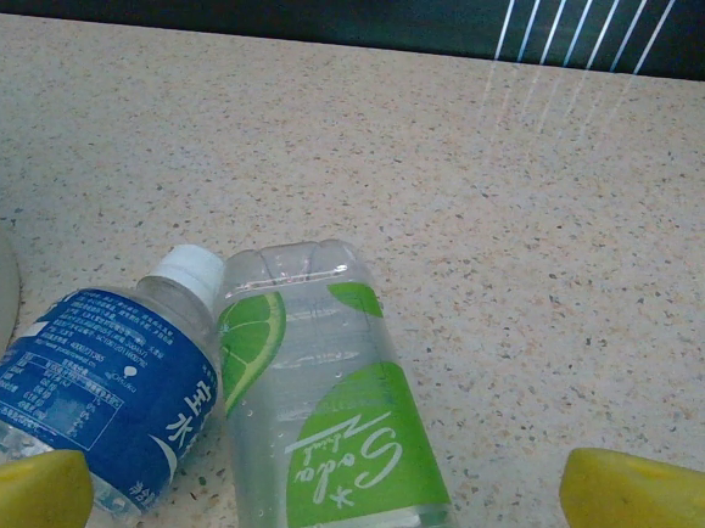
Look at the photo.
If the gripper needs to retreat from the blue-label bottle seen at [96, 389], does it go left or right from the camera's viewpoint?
right
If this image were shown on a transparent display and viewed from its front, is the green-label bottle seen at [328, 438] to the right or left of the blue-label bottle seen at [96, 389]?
right
